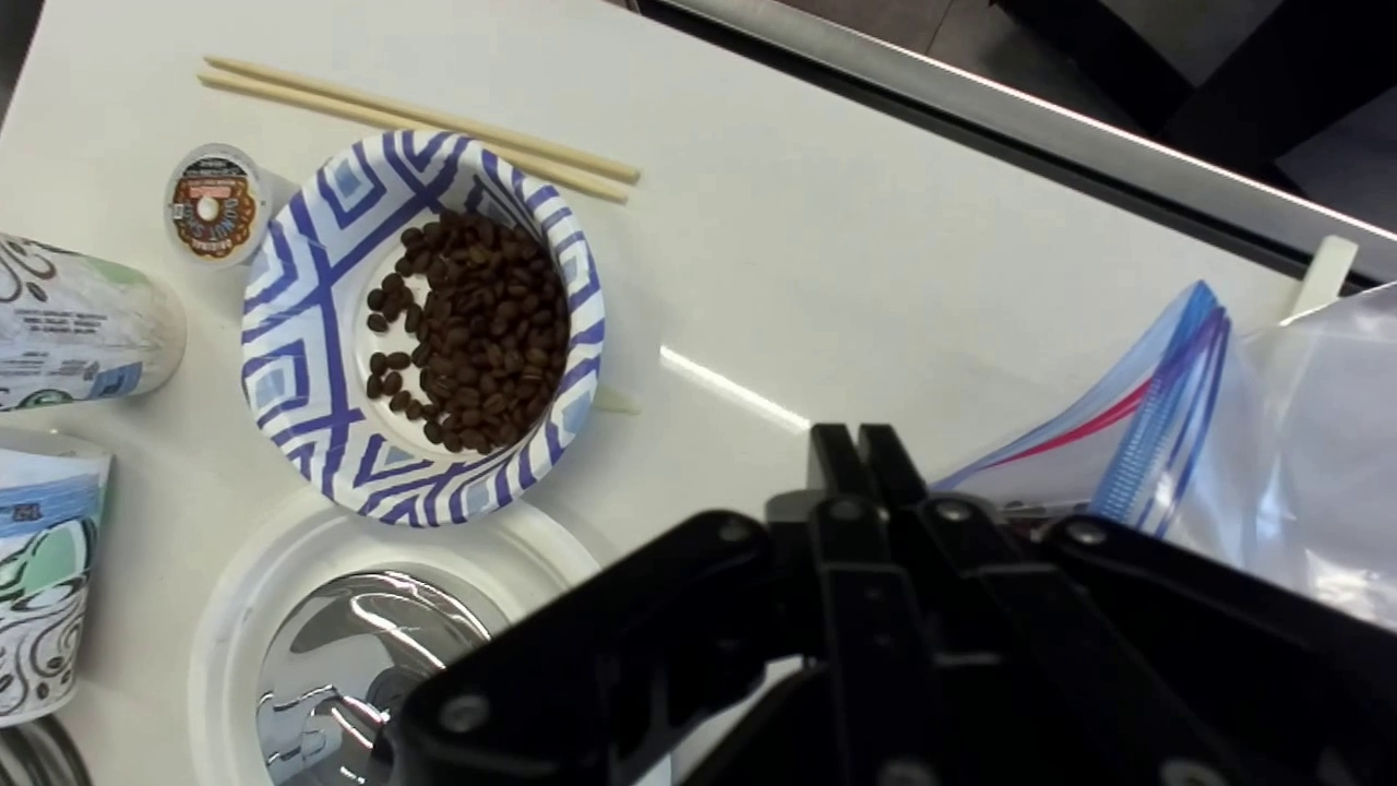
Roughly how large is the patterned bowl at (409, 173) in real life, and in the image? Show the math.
Physical span: about 14.7 cm
Opposite edges: (325, 495), (518, 171)
Apparent span = sqrt((518 - 325)^2 + (495 - 171)^2) = 377 px
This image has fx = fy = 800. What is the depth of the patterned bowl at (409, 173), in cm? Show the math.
Distance from the camera = focal length * physical span / apparent span = 800 * 14.7 / 377 = 31.2 cm
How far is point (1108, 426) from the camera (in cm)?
22.4
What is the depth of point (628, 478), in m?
0.328
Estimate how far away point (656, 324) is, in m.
0.324
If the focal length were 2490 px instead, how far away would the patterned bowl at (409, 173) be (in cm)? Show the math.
Distance from the camera = focal length * physical span / apparent span = 2490 * 14.7 / 377 = 97.1 cm
